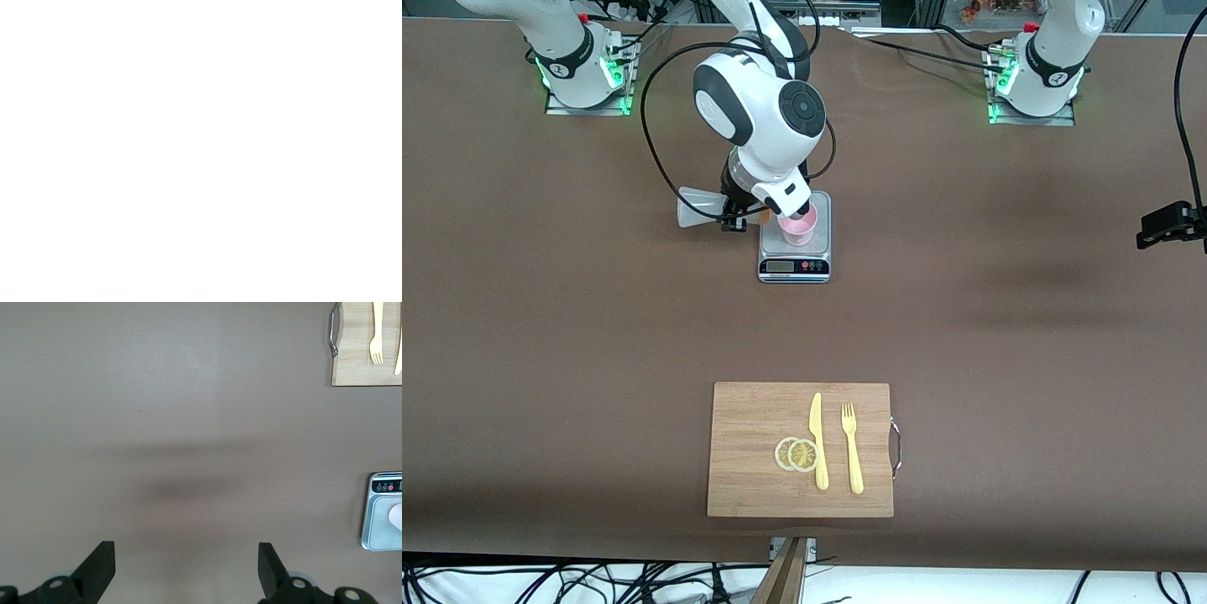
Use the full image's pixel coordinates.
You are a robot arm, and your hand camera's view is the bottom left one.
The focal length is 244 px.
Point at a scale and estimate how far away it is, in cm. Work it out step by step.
Location: (381, 522)
Opposite edges: (381, 472), (381, 551)
Span in the image = 551 - 472 = 79 px
Actual span ≈ 19.7 cm
Distance from the camera = focal length * actual span / span in the image = 244 * 19.7 / 79 = 60.8 cm
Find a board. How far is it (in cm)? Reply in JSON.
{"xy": [360, 359], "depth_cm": 51.9}
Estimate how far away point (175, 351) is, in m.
0.496
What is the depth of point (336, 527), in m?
0.613
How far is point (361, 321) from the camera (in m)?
0.502
